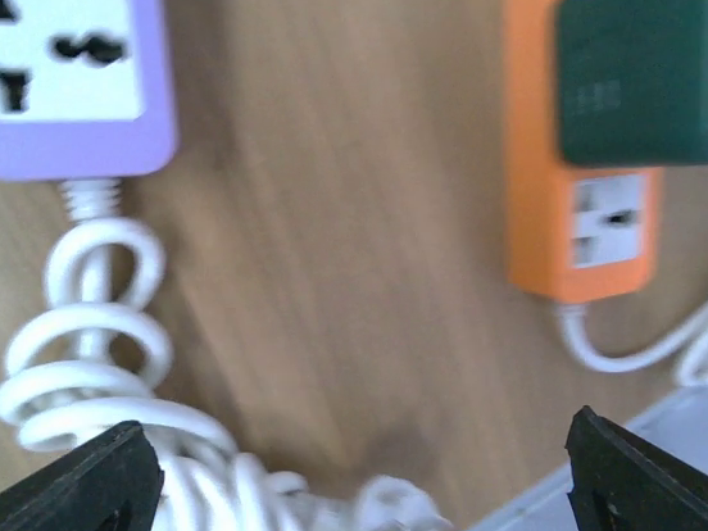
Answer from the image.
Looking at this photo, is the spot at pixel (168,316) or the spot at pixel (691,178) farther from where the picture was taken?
the spot at pixel (691,178)
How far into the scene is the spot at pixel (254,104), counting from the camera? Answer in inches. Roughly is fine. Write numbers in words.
seven inches
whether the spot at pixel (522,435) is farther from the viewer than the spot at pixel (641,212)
yep
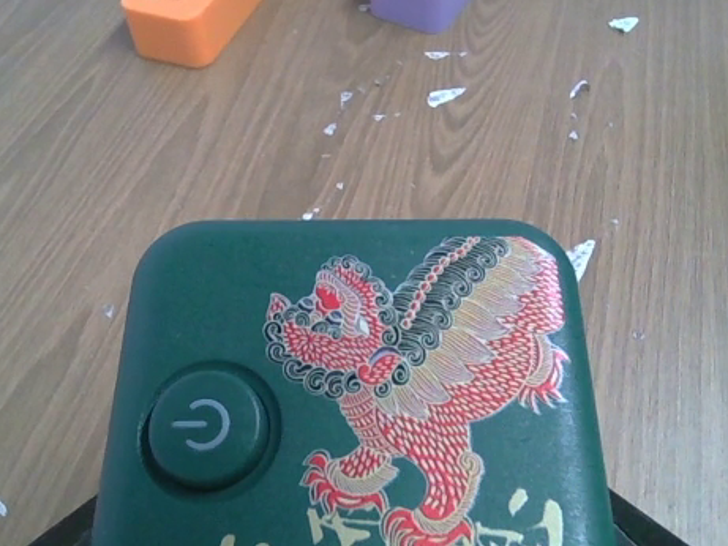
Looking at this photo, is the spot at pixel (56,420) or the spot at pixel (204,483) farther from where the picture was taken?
the spot at pixel (56,420)
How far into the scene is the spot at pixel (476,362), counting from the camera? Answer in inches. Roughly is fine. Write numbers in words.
three inches
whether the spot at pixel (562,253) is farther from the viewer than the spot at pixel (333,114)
nope
